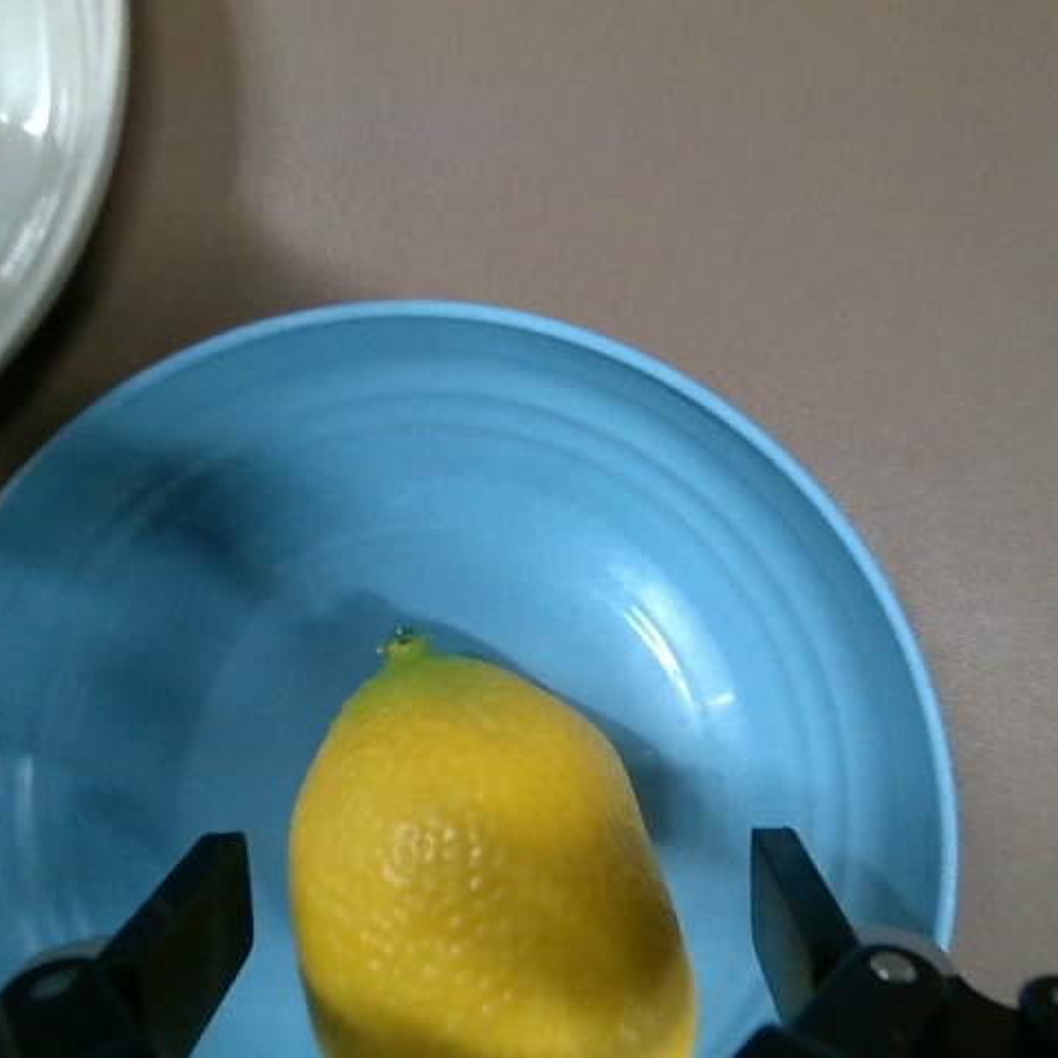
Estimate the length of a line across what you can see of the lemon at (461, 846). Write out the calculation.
Real span ≈ 5.5 cm
Endpoints: (289, 846), (651, 846)
Apparent span = 651 - 289 = 362 px
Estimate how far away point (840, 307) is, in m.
0.17
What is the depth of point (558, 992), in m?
0.11
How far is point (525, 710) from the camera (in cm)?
13.4
